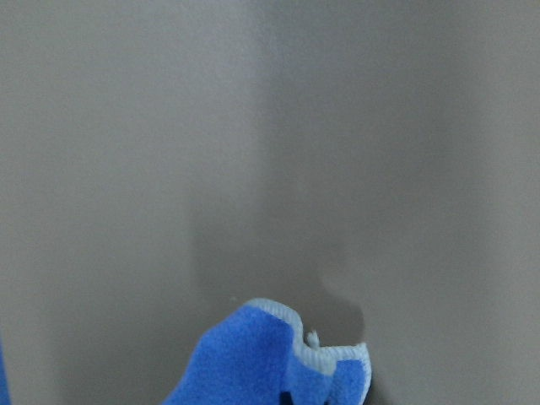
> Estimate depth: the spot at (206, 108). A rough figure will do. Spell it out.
One hundred ninety-six millimetres
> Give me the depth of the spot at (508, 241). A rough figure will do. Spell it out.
One hundred eighty-seven millimetres
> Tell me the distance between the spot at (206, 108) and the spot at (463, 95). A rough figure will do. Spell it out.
One hundred twenty-five millimetres
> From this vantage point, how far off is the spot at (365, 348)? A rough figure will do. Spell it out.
One hundred ninety-four millimetres
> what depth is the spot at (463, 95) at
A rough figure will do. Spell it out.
One hundred eighty-six millimetres
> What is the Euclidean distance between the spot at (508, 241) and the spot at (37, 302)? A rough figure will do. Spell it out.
Two hundred forty-three millimetres
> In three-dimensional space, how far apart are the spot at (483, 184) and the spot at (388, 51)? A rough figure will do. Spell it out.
Seventy-nine millimetres
